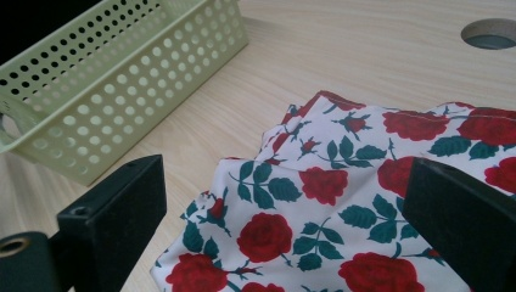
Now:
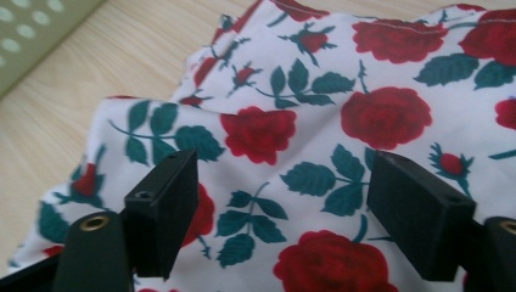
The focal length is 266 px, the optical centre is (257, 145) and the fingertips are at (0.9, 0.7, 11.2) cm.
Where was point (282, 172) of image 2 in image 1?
[339, 211]
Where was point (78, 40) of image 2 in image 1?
[178, 116]
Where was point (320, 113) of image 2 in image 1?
[364, 173]
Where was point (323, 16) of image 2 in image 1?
[361, 107]
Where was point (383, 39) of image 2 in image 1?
[405, 124]
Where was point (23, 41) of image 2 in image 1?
[146, 117]
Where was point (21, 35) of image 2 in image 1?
[145, 114]
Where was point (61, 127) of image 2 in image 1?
[167, 177]
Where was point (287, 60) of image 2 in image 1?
[338, 136]
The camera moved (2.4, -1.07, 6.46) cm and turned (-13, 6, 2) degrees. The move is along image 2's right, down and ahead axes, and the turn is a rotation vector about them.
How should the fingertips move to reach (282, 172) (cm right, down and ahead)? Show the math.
Same point in image 1: (339, 211)
Lens distortion: small
Corrected for the turn = (339, 211) rotated by (13, -6, -2) degrees = (309, 146)
Parallax in x = 309 - 282 = 27 px
Pixels from centre = 309 - 257 = 52 px
Depth = (focal length * move right - pixels from centre * move ahead) / parallax = (266 * 2.4 - 52 * 6.46) / 27 = (638.4 - 335.92) / 27 = 302.48 / 27 = 11.2 cm
Right of the camera = (x - centre x) * depth / focal length = (282 - 257) * 11.2 / 266 = 1.1 cm
Down from the camera = (y - centre y) * depth / focal length = (172 - 145) * 11.2 / 266 = 1.1 cm
From the fingertips = (right, down, depth) - fingertips = (1.1, 1.1, 11.2) - (0.9, 0.7, 11.2) = (0.2, 0.4, 0.0) cm
If I closed now, would that point be between the fingertips? yes
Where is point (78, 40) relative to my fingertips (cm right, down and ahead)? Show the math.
Same point in image 1: (178, 116)
Lens distortion: small
Corrected for the turn = (178, 116) rotated by (13, -6, -2) degrees = (139, 53)
Parallax in x = 139 - 78 = 61 px
Pixels from centre = 139 - 257 = -118 px
Depth = (focal length * move right - pixels from centre * move ahead) / parallax = (266 * 2.4 - (-118) * 6.46) / 61 = (638.4 - (-762.28)) / 61 = 1400.68 / 61 = 23.0 cm
Right of the camera ~ -15.7 cm
Down from the camera ~ -9.2 cm
From the fingertips = (right, down, depth) - fingertips = (-15.7, -9.2, 23.0) - (0.9, 0.7, 11.2) = (-16.6, -9.9, 11.8) cm
If I closed now, would that point be between the fingertips? no
